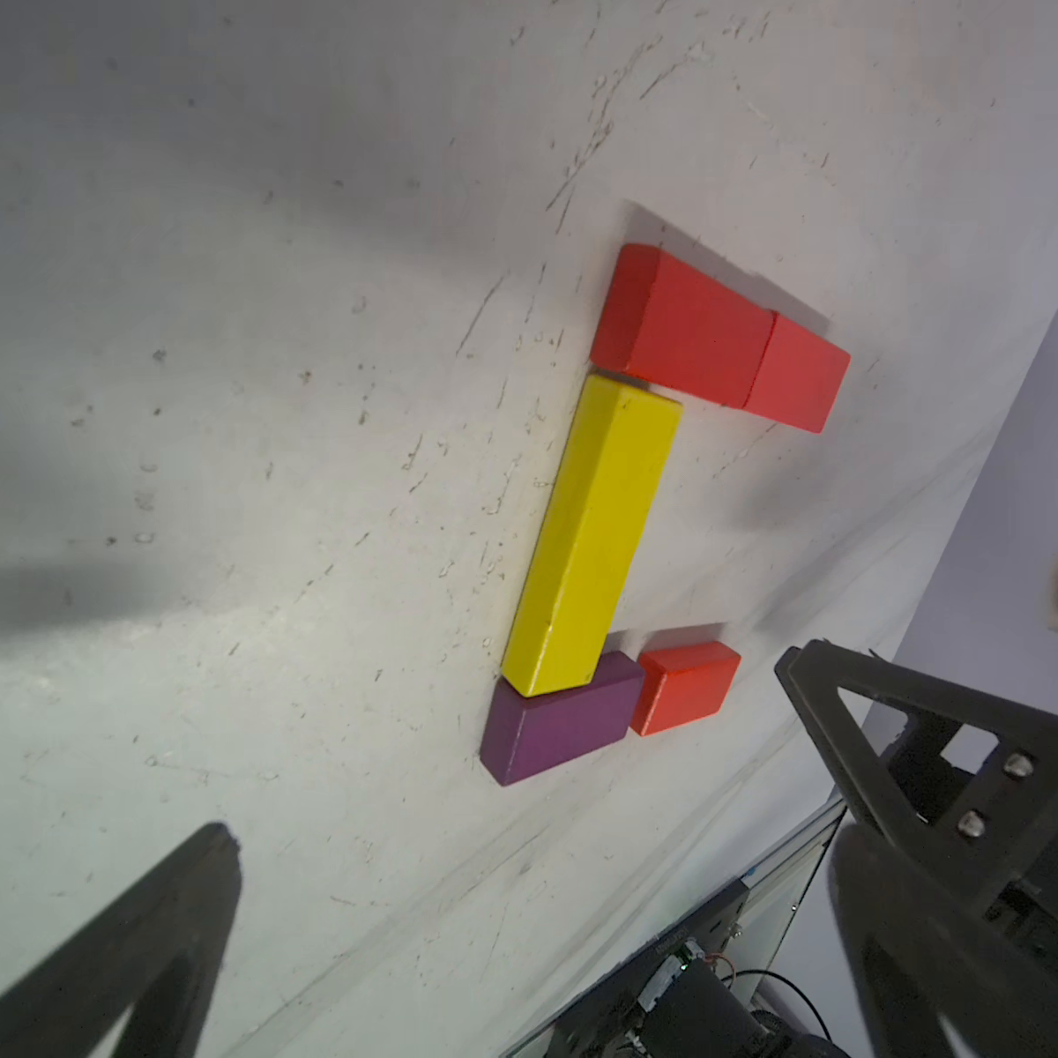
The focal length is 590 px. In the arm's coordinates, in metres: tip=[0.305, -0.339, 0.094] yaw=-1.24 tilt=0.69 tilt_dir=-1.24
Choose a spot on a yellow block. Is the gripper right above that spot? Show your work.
Yellow block: at (616, 453)
Going straight down, the gripper lands at: (354, 633)
Gap right in the image ~ 0.072 m
Gap up in the image ~ 0.031 m
Image right, in the arm's axes = (cos(yaw), sin(yaw)) = (cos(-1.24), sin(-1.24)) = (0.325, -0.946)
Image up, in the arm's axes = (-sin(yaw), cos(yaw)) = (0.946, 0.325)
Move = gap right * image right + gap up * image up = 0.072 * (0.325, -0.946) + 0.031 * (0.946, 0.325) = (0.053, -0.058) m
Target = tip + move = (0.305, -0.339) + (0.053, -0.058) = (0.358, -0.397) m
Distance to move = sqrt(0.053**2 + (-0.058)**2) = 0.079 m
Lined up (within 0.02 m)? 0.079 >= 0.02, so no
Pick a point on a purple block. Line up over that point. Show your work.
Purple block: at (546, 729)
Going straight down, the gripper lands at: (354, 633)
Gap right in the image ~ 0.051 m
Gap up in the image ~ -0.052 m
Image right, in the arm's axes = (cos(yaw), sin(yaw)) = (cos(-1.24), sin(-1.24)) = (0.325, -0.946)
Image up, in the arm's axes = (-sin(yaw), cos(yaw)) = (0.946, 0.325)
Move = gap right * image right + gap up * image up = 0.051 * (0.325, -0.946) + (-0.052) * (0.946, 0.325) = (-0.033, -0.065) m
Target = tip + move = (0.305, -0.339) + (-0.033, -0.065) = (0.272, -0.404) m
Distance to move = sqrt((-0.033)**2 + (-0.065)**2) = 0.073 m
Lined up before the move (within 0.02 m)? 0.073 >= 0.02, so no
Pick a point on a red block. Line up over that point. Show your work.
Red block: at (687, 681)
Going straight down, the gripper lands at: (354, 633)
Gap right in the image ~ 0.124 m
Gap up in the image ~ -0.073 m
Image right, in the arm's axes = (cos(yaw), sin(yaw)) = (cos(-1.24), sin(-1.24)) = (0.325, -0.946)
Image up, in the arm's axes = (-sin(yaw), cos(yaw)) = (0.946, 0.325)
Move = gap right * image right + gap up * image up = 0.124 * (0.325, -0.946) + (-0.073) * (0.946, 0.325) = (-0.029, -0.141) m
Target = tip + move = (0.305, -0.339) + (-0.029, -0.141) = (0.276, -0.480) m
Distance to move = sqrt((-0.029)**2 + (-0.141)**2) = 0.144 m
Lined up before the move (within 0.02 m)? 0.144 >= 0.02, so no
